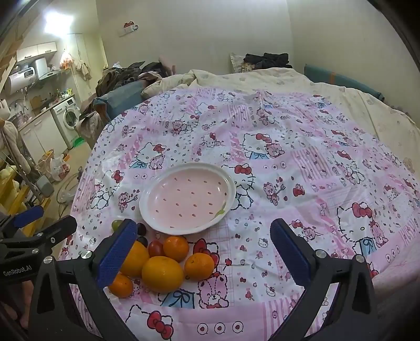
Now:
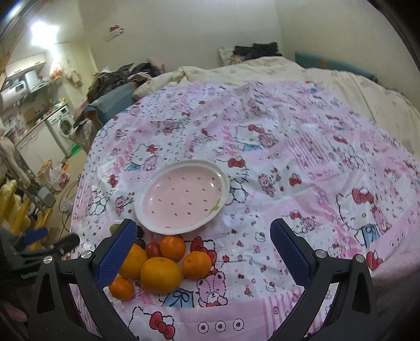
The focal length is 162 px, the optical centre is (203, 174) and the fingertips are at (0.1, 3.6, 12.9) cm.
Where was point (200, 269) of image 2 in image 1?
[202, 270]
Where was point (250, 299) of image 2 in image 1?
[250, 302]
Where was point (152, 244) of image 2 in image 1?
[154, 242]
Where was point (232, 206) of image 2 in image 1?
[237, 211]
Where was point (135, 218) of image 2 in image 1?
[139, 216]
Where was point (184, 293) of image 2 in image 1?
[184, 294]
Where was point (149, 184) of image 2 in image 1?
[154, 182]
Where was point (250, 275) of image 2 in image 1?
[252, 279]
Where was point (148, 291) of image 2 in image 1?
[147, 290]
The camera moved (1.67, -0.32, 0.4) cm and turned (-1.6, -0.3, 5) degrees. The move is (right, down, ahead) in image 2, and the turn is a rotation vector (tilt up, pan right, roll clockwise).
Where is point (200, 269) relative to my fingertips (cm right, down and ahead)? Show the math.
Match in image 1: (202, 270)
Lens distortion: too large to triangulate
Depth by eye ≈ 19.8 cm
Right of the camera ≈ -0.4 cm
Down from the camera ≈ 13.1 cm
Offset = (right, down, depth) - fingertips = (-0.4, 13.1, 19.8) - (0.1, 3.6, 12.9) = (-0.5, 9.5, 6.9) cm
If I closed now, would that point be between the fingertips? no
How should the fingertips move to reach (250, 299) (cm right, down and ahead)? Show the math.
Match in image 1: (250, 302)
Lens distortion: too large to triangulate
Depth by eye ≈ 15.8 cm
Right of the camera ≈ 6.0 cm
Down from the camera ≈ 16.2 cm
Offset = (right, down, depth) - fingertips = (6.0, 16.2, 15.8) - (0.1, 3.6, 12.9) = (5.9, 12.6, 2.9) cm
If I closed now, would that point be between the fingertips? no
